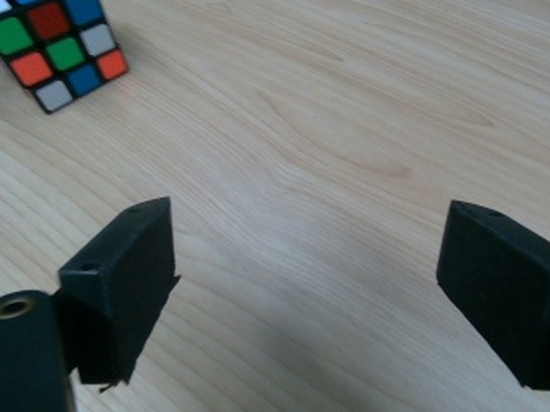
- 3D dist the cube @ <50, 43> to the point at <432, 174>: 8.1 in
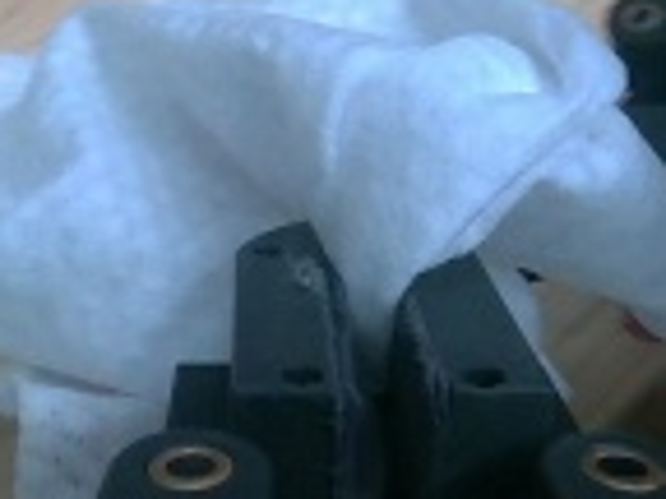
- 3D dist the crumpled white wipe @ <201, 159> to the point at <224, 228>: 0.3 in
